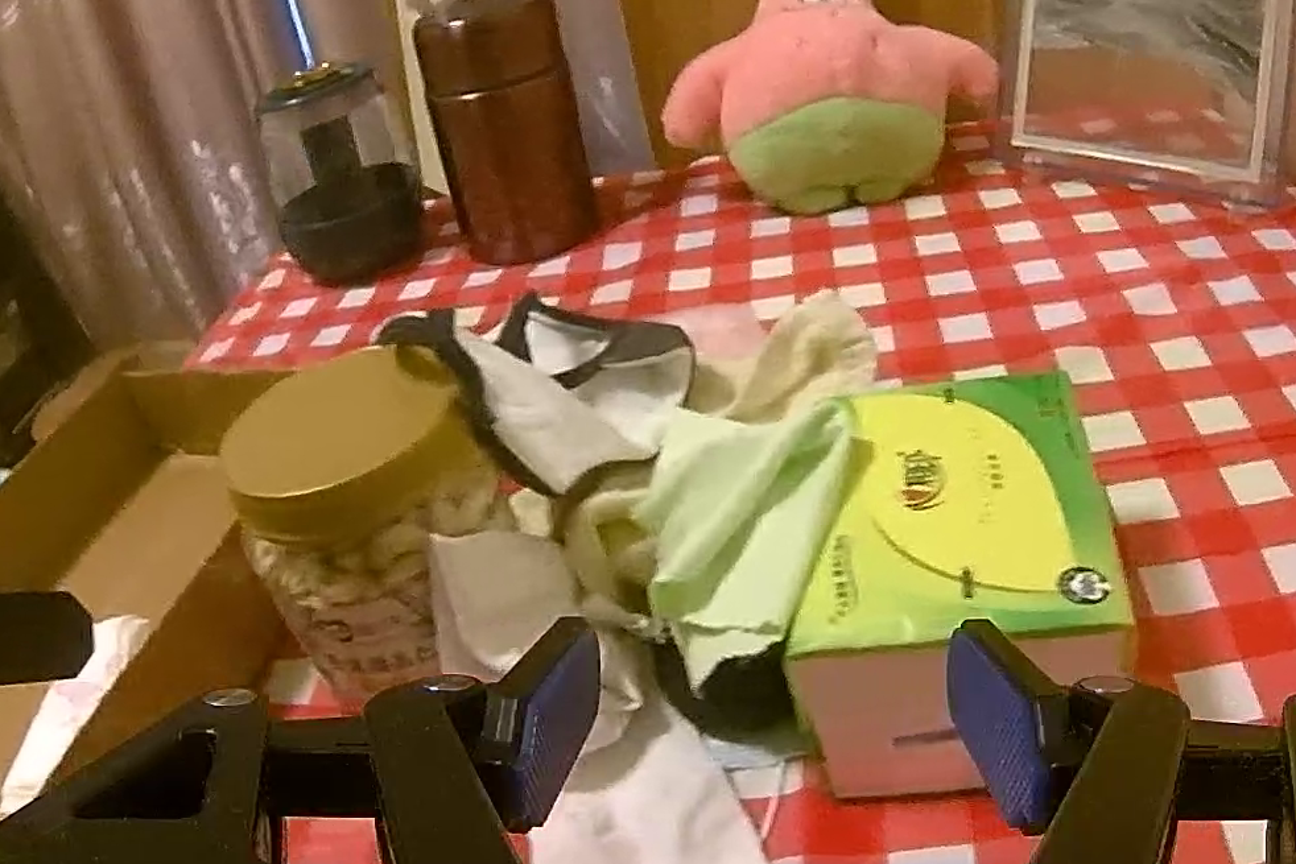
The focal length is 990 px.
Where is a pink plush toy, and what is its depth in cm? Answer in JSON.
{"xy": [824, 100], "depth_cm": 64.3}
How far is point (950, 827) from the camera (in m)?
0.293
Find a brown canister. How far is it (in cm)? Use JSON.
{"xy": [494, 60], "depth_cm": 64.8}
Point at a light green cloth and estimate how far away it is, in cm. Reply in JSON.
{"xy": [735, 505], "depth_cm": 31.5}
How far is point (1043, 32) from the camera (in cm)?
65.5
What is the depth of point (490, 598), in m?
0.313
